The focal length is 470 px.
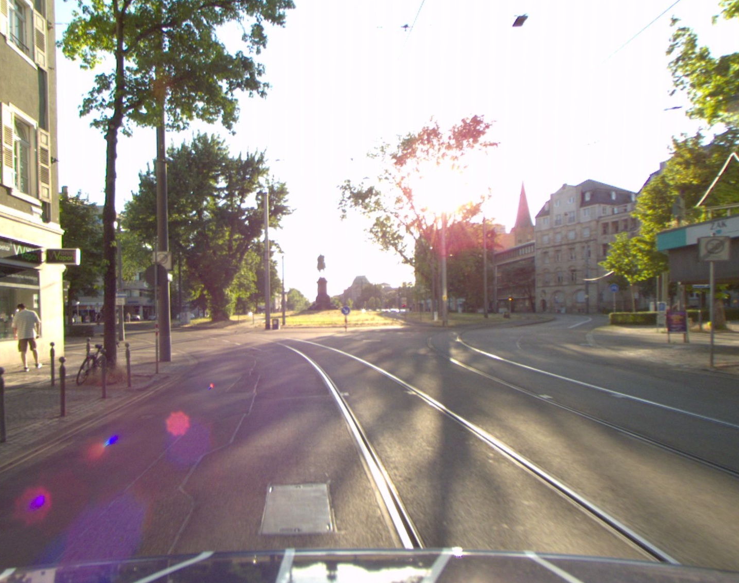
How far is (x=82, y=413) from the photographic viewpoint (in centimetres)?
726

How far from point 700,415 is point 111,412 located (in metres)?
10.1

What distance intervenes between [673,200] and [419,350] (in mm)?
21518

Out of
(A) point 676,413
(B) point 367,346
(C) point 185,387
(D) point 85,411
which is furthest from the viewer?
(B) point 367,346

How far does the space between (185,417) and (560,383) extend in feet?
29.3

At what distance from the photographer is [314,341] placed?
26.3 m

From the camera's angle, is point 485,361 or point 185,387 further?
point 485,361

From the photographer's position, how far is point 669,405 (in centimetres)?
963

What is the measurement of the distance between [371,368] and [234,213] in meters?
35.1

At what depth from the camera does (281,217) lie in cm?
4857

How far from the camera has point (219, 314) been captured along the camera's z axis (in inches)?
1938

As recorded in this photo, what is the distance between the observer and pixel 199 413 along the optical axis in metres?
7.61

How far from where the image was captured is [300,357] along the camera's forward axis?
1722cm

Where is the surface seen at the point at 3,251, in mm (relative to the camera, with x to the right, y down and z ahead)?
(-10297, -1156, 11588)

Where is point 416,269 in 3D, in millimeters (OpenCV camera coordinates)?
(4936, -2594, 57864)

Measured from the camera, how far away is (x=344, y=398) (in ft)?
30.2

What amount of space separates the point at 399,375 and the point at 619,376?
595 cm

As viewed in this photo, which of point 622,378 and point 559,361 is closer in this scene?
point 622,378

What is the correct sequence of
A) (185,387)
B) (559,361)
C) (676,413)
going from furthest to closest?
1. (559,361)
2. (185,387)
3. (676,413)

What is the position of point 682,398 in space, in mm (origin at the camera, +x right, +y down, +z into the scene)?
(6046, 2177, 10429)

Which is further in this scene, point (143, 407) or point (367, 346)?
point (367, 346)

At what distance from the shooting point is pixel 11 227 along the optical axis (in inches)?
474

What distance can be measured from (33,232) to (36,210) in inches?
33.4
